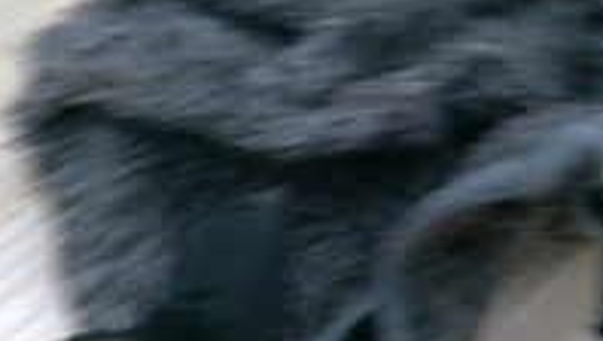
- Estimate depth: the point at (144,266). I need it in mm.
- It's roughly 141 millimetres from the lens.
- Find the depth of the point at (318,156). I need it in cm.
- Estimated at 12.7 centimetres.
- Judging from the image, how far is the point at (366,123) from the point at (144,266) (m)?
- Around 0.057 metres.
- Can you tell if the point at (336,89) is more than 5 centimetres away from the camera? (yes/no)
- yes
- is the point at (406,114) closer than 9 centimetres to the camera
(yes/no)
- no
